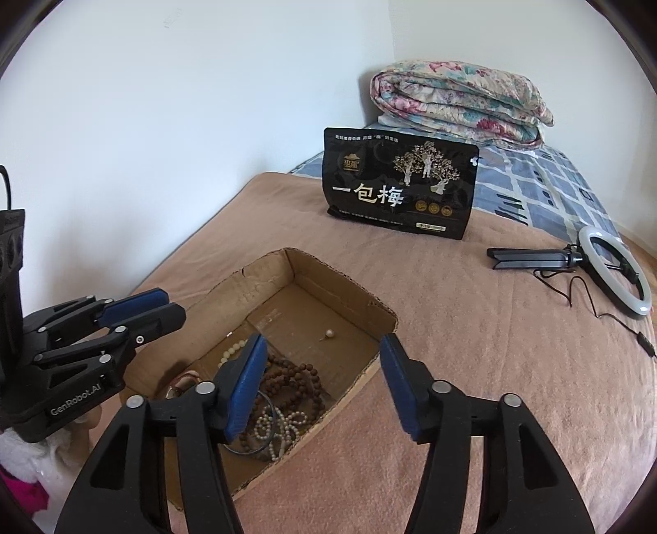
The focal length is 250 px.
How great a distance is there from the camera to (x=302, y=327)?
27.7 centimetres

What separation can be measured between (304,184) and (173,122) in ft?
0.99

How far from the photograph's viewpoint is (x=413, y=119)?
2.647ft

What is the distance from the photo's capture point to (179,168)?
387 mm

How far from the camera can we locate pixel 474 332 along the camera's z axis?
0.24m

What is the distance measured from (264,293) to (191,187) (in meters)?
0.30

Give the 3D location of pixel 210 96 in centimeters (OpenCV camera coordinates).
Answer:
(-22.3, -34.8, 37.2)

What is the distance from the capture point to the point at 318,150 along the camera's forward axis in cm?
73.5

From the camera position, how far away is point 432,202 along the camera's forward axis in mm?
331

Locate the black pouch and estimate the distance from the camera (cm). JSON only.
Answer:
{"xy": [400, 185], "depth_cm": 34.4}

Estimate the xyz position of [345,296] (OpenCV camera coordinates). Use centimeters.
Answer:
(2.3, 2.4, 25.9)

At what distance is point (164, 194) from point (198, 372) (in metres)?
0.33

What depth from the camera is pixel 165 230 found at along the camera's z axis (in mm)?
407

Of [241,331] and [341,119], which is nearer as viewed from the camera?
[241,331]

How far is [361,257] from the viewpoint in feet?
1.15

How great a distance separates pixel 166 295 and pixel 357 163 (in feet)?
1.02

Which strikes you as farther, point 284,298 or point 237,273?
point 284,298

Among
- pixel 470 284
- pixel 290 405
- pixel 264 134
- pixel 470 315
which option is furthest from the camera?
pixel 264 134
